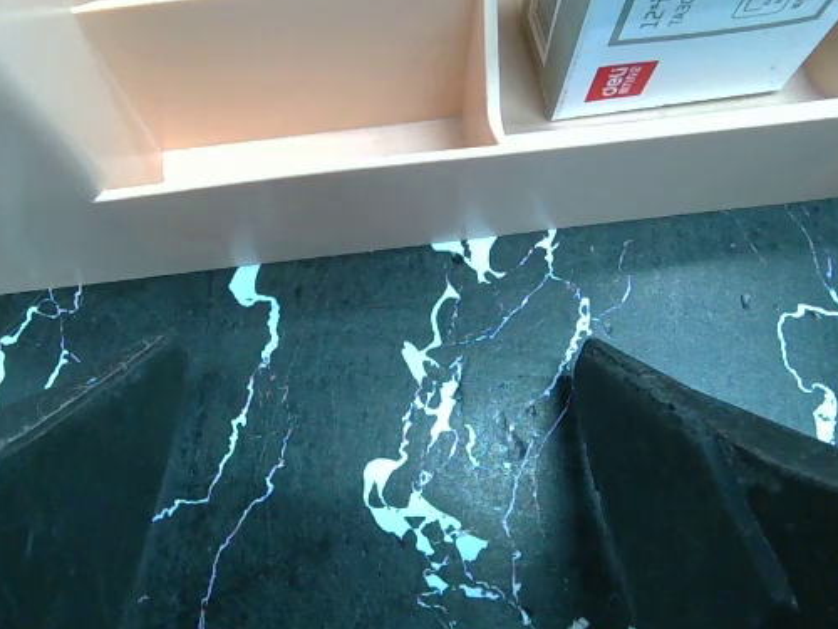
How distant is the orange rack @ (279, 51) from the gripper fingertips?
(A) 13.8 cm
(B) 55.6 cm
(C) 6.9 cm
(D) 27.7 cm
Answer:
C
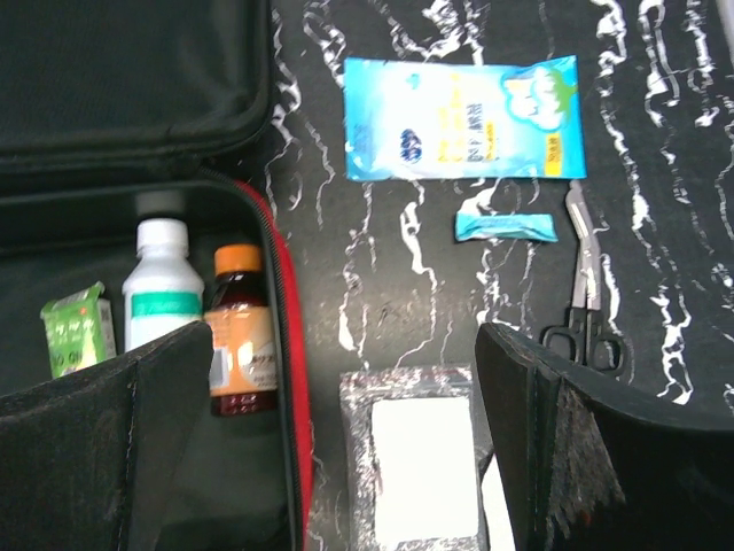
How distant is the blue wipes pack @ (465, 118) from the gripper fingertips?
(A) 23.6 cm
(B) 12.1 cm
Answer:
A
